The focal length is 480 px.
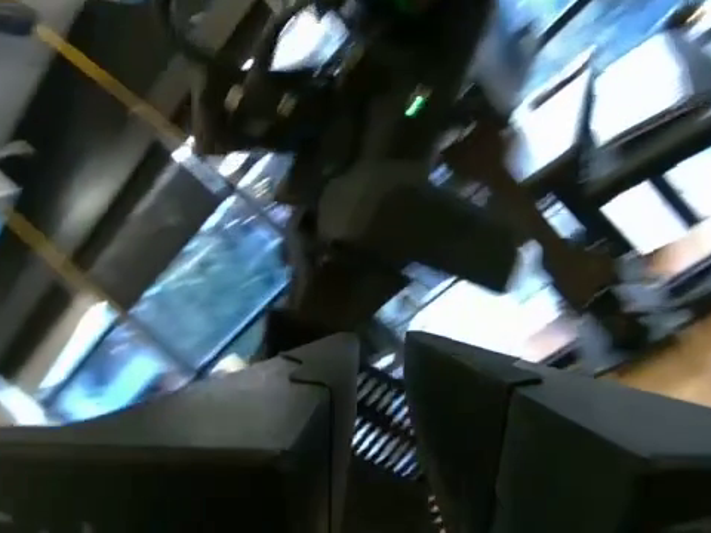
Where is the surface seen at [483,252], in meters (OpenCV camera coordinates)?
(0.057, -0.006, 0.217)

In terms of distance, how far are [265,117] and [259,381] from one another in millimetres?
179

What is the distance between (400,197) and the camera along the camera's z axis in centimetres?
20.6

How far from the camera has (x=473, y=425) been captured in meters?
0.076

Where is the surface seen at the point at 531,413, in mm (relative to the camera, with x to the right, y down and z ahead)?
(22, 19, 62)

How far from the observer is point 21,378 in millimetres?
3047

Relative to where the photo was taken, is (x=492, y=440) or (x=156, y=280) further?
(x=156, y=280)

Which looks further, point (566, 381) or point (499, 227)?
point (499, 227)

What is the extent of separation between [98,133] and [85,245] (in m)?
0.698

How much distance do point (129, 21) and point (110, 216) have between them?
1.170 m

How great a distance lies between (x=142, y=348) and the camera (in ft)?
10.265

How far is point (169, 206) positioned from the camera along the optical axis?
9.836ft

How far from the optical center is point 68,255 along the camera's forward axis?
2965mm

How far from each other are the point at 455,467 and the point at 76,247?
3.402 meters

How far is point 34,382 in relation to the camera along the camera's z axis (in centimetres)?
306.6

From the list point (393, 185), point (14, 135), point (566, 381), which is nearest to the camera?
point (566, 381)

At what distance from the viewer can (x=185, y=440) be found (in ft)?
0.135

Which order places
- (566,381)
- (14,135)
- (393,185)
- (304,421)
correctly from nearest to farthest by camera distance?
(304,421)
(566,381)
(393,185)
(14,135)

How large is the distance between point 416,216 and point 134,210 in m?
3.127

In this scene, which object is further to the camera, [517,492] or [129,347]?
[129,347]

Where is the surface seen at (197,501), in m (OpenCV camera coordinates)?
(-0.013, 0.019, 0.038)

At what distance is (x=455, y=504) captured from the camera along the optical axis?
0.265 ft

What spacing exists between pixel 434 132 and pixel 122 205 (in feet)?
10.318
